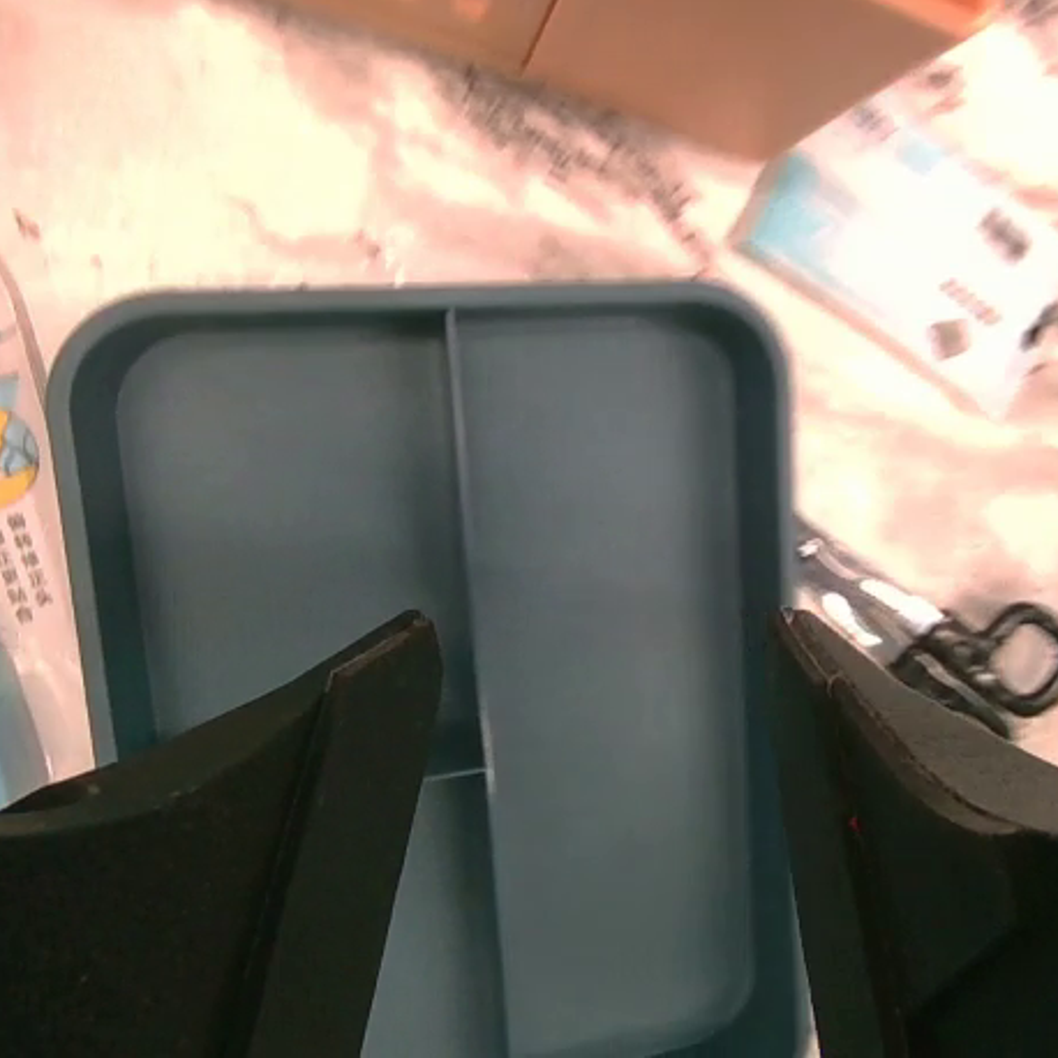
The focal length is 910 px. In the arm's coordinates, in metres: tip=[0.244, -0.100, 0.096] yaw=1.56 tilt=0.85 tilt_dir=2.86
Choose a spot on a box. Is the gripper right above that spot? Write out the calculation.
Box: pixel (735, 47)
Where the gripper would land: (520, 570)
Gap right in the image ≈ 0.037 m
Gap up in the image ≈ 0.110 m
Image right, in the arm's axes = (cos(yaw), sin(yaw)) = (cos(1.56), sin(1.56)) = (0.011, 1.000)
Image up, in the arm's axes = (-sin(yaw), cos(yaw)) = (-1.000, 0.011)
Move = gap right × image right + gap up × image up = 0.037 × (0.011, 1.000) + 0.110 × (-1.000, 0.011) = (-0.110, 0.038) m
New position = tip + move = (0.244, -0.100) + (-0.110, 0.038) = (0.134, -0.062) m
Distance to move = √((-0.110)² + 0.038²) = 0.116 m
Lined up (within 0.02 m)? 0.116 ≥ 0.02, so no
